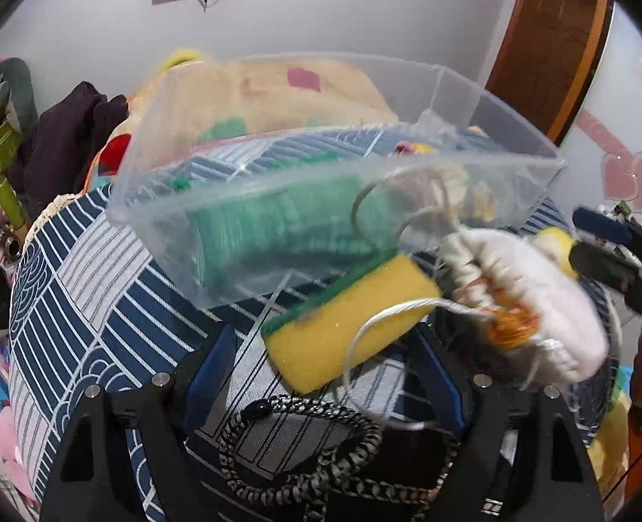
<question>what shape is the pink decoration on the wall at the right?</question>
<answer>it's shaped like a heart.</answer>
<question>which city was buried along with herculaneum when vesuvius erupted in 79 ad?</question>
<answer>pompeii</answer>
<question>Where along the depth axis is the spot at (279, 233), counting from the camera, in centimetres?</question>
<answer>8.9 centimetres</answer>
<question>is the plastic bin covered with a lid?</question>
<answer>no, the bin is open at the top.</answer>
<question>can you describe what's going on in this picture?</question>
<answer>a black gripper with blue pads is reaching over a surface covered in a navy and white patterned cloth. a clear plastic bin with something green inside sits there, with a yellow and green sponge, a braided black and white cord and a whitish bundle in front of it. a pale wall and part of a brown door are in the background.</answer>
